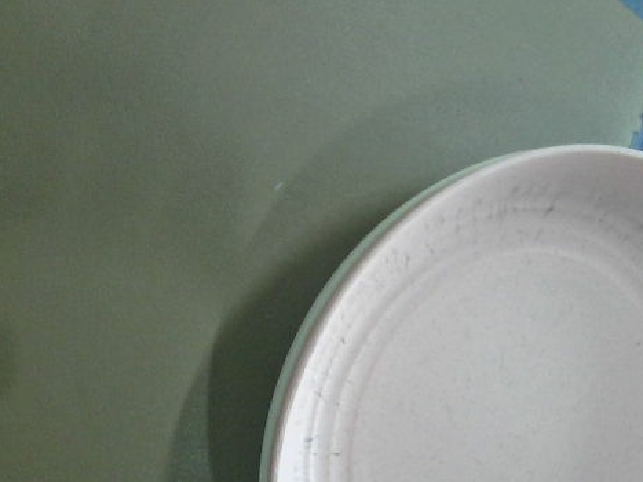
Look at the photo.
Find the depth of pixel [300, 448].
8.1 inches

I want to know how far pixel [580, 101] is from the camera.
10.7 inches

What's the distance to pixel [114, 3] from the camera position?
7.8 inches

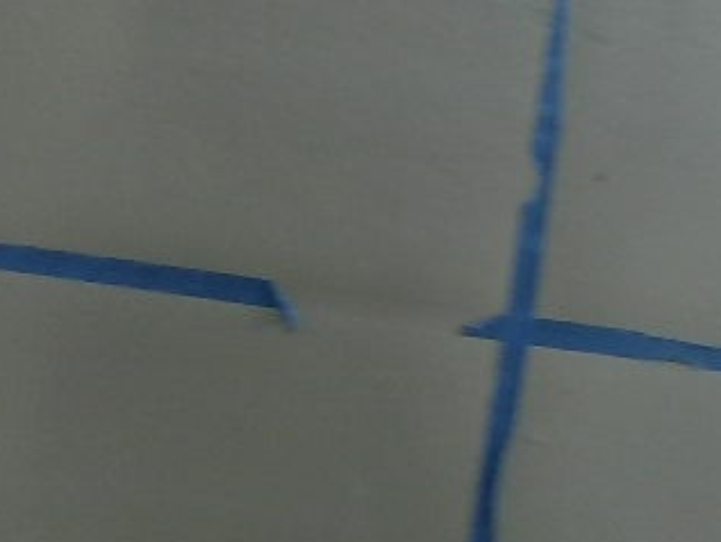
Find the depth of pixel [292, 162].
15.0 inches

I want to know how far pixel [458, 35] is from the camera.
14.7 inches

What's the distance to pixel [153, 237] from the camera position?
15.3 inches

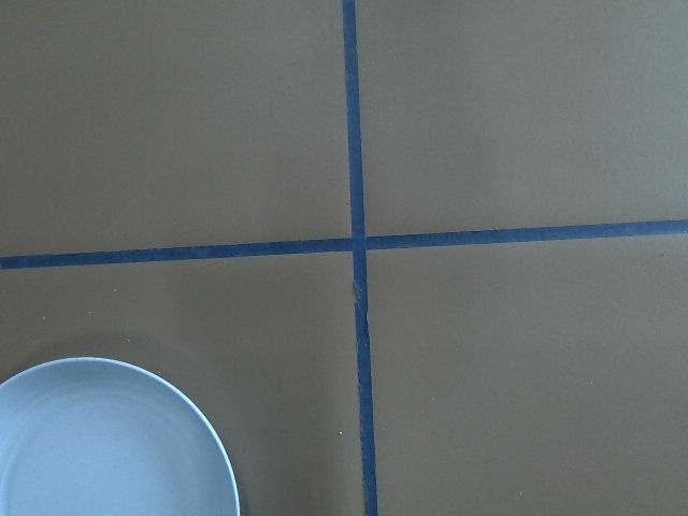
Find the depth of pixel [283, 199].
15.3 inches

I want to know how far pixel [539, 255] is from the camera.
14.8 inches

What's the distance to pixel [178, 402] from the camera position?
14.4 inches

